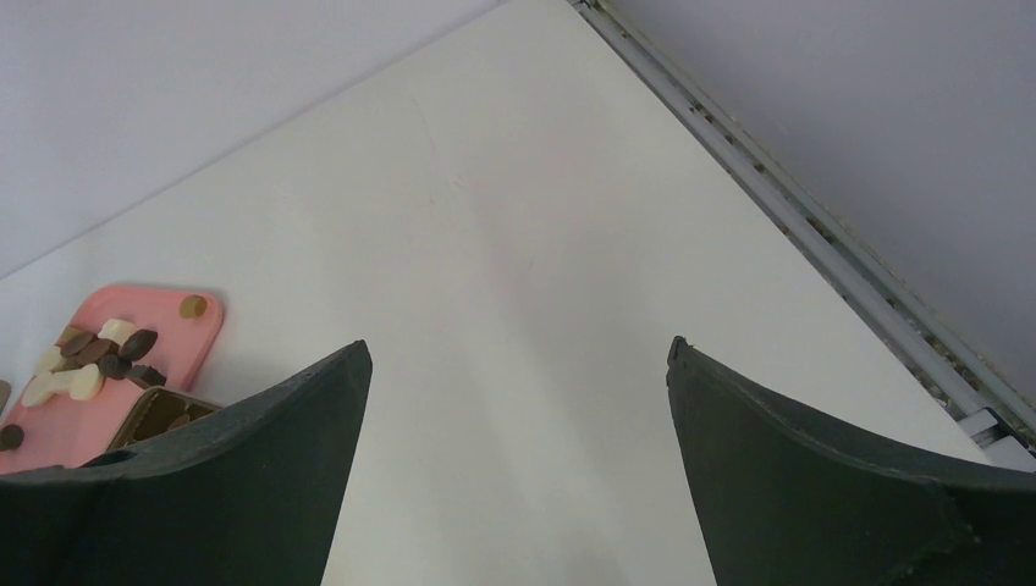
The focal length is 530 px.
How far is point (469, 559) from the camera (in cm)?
36.0
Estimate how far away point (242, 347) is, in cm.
51.5
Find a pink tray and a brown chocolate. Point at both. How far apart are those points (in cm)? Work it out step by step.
Pink tray: at (70, 426), depth ≈ 53.0 cm
Brown chocolate: at (102, 347), depth ≈ 55.2 cm
Gap in the image plane ≈ 8.0 cm
Depth gap = 55.2 - 53.0 = 2.2 cm
Straight-line distance = √(gap in the image plane² + depth gap²) = √(8.0² + 2.2²) = 8.3 cm
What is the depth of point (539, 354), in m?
0.419
